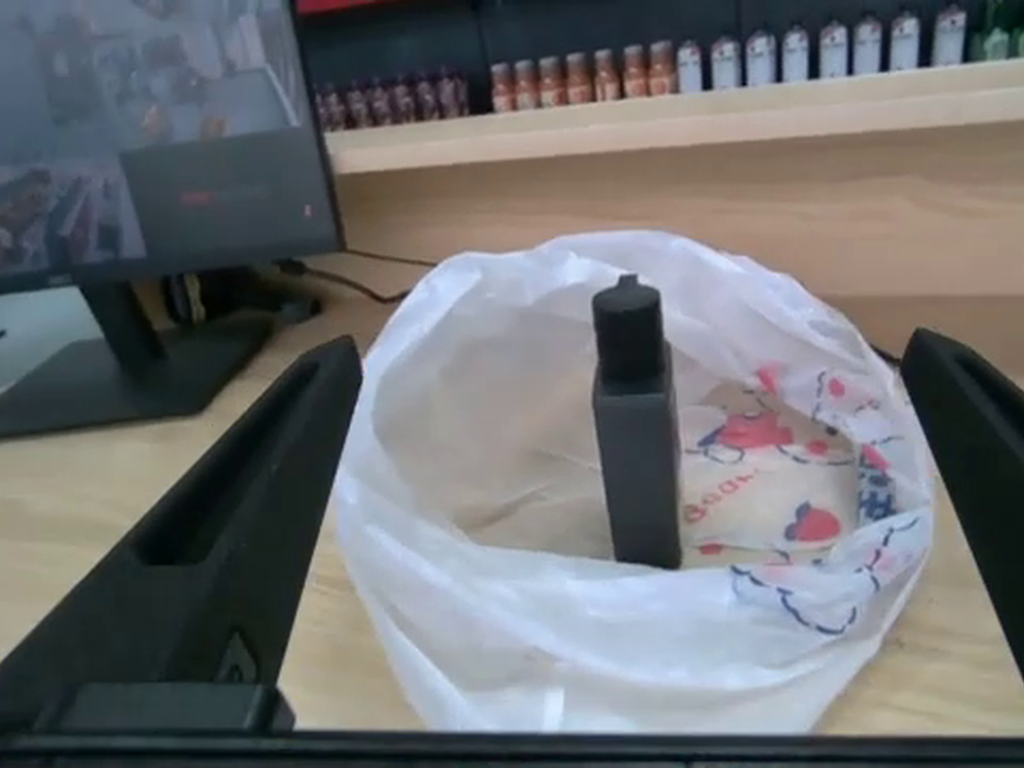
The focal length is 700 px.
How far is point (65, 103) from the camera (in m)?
0.558
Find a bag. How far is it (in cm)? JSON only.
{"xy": [549, 638], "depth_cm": 27.5}
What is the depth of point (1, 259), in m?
0.587
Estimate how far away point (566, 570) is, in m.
0.308
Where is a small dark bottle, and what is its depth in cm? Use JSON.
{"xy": [634, 380], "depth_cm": 31.9}
